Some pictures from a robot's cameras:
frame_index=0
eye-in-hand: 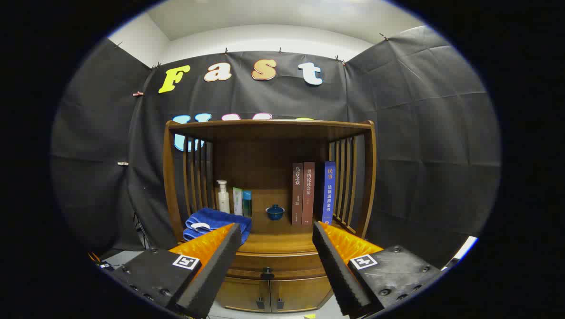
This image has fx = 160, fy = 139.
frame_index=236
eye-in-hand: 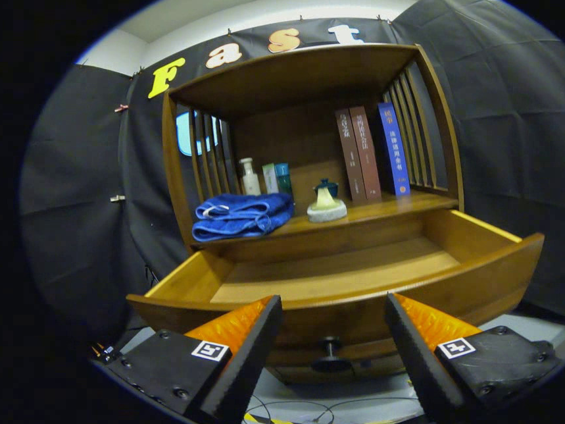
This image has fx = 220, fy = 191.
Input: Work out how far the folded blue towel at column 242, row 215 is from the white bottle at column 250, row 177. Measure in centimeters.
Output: approx. 25.6 centimeters
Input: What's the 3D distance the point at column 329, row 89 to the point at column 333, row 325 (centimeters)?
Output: approx. 65.8 centimeters
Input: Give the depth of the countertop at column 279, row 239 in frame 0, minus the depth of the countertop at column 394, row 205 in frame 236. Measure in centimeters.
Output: 7.6 centimeters
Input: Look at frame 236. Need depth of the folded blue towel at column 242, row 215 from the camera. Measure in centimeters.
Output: approx. 39.4 centimeters
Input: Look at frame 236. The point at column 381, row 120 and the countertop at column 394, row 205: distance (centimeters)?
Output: approx. 24.4 centimeters
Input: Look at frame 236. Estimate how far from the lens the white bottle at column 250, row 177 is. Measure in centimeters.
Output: approx. 61.7 centimeters
